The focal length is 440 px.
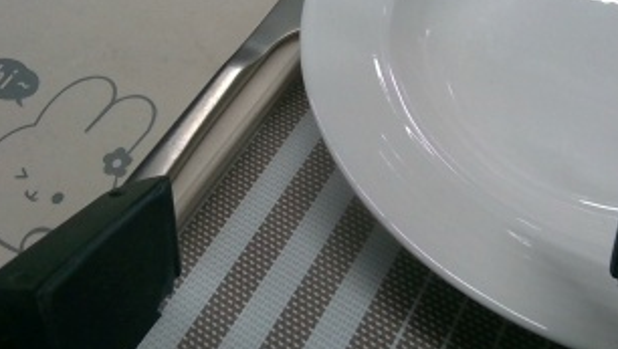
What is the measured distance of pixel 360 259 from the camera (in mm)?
143

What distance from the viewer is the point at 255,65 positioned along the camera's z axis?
0.584 ft

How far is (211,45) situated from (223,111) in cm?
3.6

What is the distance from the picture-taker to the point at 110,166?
0.563 ft

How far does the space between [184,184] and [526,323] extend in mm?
119

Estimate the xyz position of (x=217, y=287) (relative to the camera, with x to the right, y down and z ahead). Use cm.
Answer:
(-2.9, 3.6, 14.6)

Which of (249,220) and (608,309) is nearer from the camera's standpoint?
(608,309)

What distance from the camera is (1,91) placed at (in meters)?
0.196

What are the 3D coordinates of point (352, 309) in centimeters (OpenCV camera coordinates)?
(1.4, 4.2, 13.7)

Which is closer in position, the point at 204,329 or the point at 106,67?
the point at 204,329

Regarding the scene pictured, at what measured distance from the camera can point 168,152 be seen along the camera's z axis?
0.165m

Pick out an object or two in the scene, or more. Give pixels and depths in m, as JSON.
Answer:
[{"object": "rabbit", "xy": [33, 158], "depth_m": 0.178}]

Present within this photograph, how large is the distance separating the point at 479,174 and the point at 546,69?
0.176 ft

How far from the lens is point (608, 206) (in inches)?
5.29

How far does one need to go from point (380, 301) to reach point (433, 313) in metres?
0.016

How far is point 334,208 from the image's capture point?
0.152 metres

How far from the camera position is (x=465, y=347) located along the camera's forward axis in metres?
0.127
